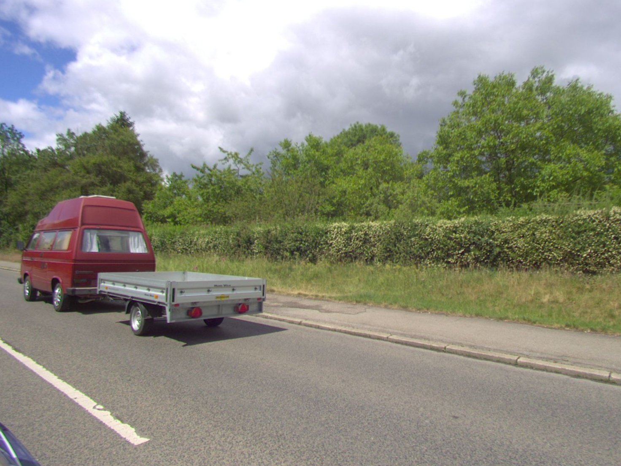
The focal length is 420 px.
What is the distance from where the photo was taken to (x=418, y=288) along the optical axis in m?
11.7

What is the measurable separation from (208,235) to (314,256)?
719 cm

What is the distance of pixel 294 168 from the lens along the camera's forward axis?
91.0ft

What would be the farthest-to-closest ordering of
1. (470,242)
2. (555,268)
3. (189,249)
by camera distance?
(189,249) → (470,242) → (555,268)

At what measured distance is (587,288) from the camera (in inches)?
371

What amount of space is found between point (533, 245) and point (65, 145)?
142 feet

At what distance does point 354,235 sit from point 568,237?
674 centimetres

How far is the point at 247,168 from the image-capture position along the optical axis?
25817mm

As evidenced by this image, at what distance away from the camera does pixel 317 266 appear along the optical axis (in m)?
15.3

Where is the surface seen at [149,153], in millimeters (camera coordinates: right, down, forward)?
(-18064, -8723, 48777)

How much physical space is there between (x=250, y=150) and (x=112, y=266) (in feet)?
62.1

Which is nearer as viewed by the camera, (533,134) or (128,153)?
(533,134)

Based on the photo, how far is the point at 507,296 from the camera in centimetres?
1021

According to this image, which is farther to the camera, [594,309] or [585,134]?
[585,134]

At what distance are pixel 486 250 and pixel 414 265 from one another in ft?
7.51

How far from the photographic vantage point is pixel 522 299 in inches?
390

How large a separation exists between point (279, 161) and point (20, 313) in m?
20.3

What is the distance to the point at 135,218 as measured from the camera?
29.4 feet

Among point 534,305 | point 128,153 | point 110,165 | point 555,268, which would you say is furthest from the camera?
point 128,153

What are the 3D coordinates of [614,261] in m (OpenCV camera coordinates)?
(7.24, 0.66, 9.56)

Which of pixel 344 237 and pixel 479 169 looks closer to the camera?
pixel 344 237

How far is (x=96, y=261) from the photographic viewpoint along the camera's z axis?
807cm

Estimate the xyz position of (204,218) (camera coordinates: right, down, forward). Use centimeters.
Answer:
(-600, -80, 2448)
